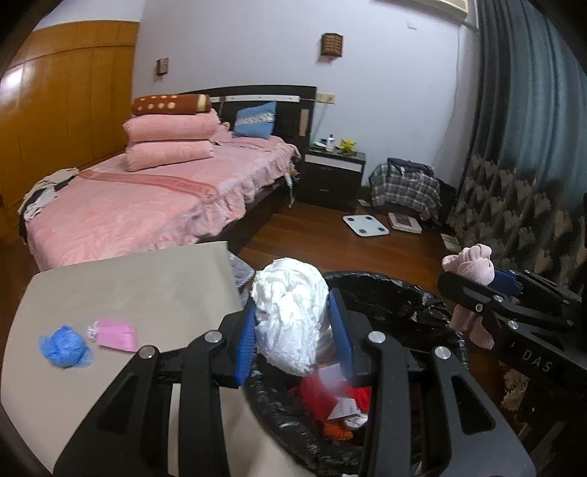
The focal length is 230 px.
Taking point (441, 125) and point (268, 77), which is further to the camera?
point (268, 77)

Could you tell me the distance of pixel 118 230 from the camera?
0.570 meters

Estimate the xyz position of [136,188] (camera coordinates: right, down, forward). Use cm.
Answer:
(-76.0, -25.4, 86.2)

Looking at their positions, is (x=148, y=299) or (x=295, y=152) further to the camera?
(x=295, y=152)

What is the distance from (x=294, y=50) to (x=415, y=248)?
2039 mm

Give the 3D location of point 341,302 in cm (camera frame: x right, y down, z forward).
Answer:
(2.2, 2.9, 10.3)

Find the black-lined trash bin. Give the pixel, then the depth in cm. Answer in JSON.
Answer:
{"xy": [396, 293], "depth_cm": 38.4}

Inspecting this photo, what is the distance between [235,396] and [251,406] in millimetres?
26

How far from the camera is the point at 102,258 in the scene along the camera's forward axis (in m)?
0.462

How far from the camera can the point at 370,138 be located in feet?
5.916

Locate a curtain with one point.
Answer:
(513, 190)

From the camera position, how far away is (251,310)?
0.100 meters

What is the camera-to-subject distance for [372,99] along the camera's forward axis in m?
1.623

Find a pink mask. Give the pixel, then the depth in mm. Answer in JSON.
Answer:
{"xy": [115, 334], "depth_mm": 224}

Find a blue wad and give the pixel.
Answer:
(64, 345)

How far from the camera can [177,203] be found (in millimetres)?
770

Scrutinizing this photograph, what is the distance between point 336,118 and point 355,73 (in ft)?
1.585

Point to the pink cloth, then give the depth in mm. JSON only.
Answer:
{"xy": [473, 268], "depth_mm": 112}

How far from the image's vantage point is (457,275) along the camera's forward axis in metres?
0.115

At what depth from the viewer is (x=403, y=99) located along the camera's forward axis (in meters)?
1.535

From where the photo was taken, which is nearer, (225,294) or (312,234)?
(225,294)

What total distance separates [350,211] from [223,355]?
6.082 ft

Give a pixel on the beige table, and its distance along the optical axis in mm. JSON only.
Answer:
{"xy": [128, 286], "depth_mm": 338}
